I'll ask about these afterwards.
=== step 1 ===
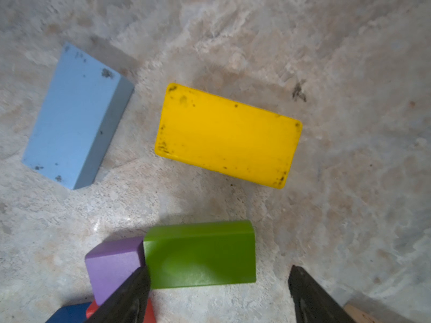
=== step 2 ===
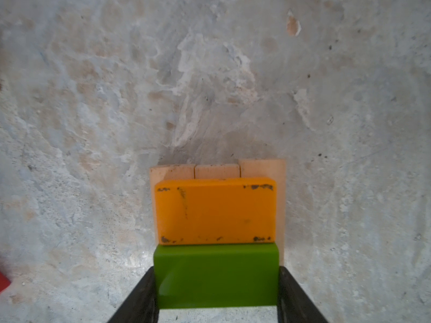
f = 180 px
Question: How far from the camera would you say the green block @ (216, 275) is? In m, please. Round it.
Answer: 0.08 meters or so.

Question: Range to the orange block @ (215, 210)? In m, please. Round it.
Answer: It's roughly 0.08 meters from the lens.

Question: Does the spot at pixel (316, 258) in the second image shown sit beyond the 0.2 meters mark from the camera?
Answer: no

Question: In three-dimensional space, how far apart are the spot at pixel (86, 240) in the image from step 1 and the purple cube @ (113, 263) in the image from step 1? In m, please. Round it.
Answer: Straight line: 0.03 meters.

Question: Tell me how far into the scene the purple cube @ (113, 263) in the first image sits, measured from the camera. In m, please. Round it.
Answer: Approximately 0.10 meters.

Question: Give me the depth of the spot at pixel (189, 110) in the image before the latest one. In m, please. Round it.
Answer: About 0.08 meters from the camera.

